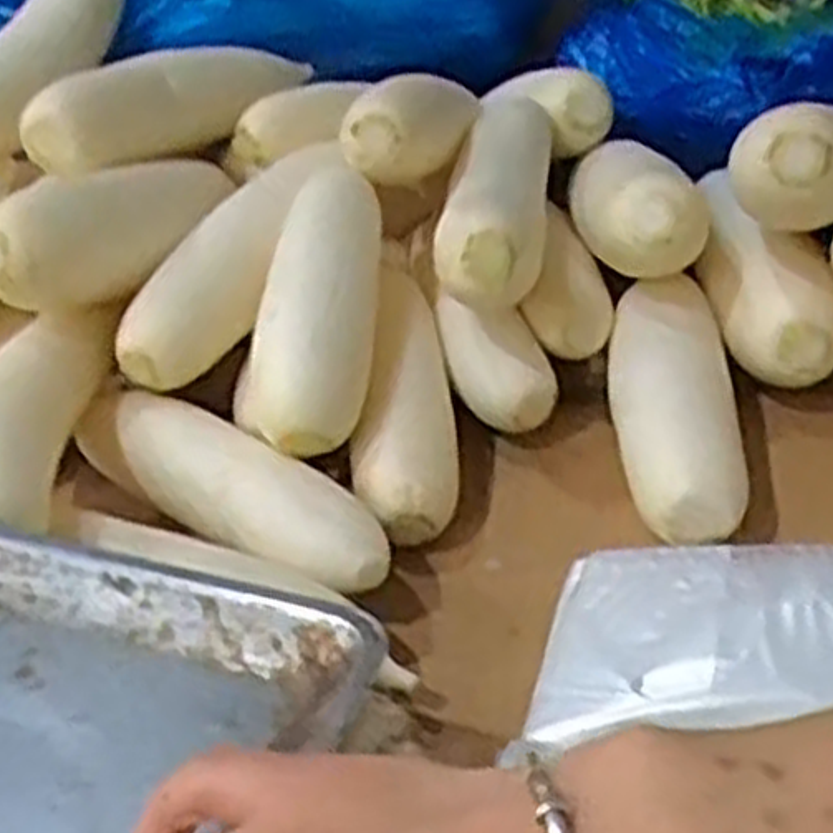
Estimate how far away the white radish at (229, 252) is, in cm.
69.4
